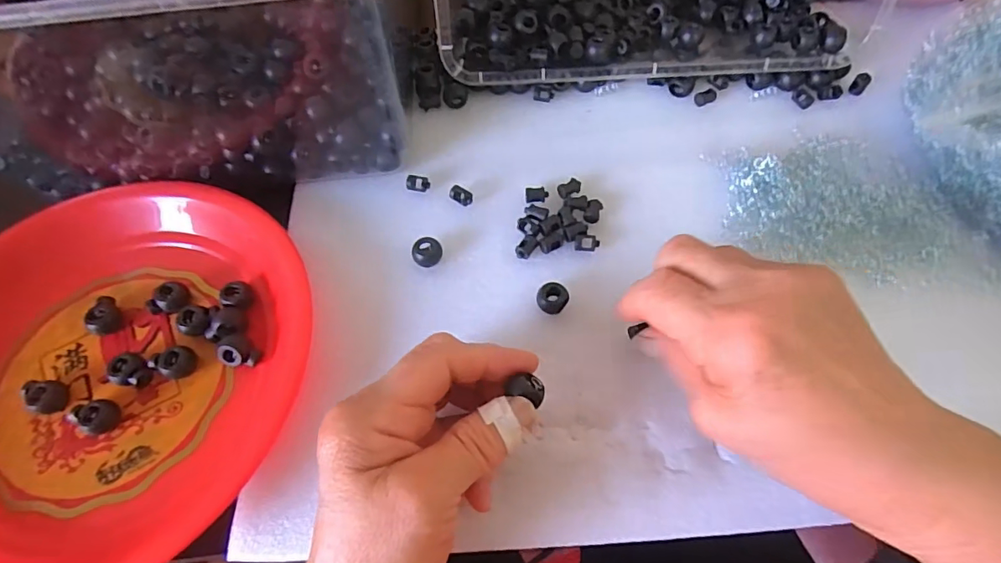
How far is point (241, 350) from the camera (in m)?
0.274
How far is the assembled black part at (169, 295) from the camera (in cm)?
29.8
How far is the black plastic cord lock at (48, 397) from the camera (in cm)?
27.6
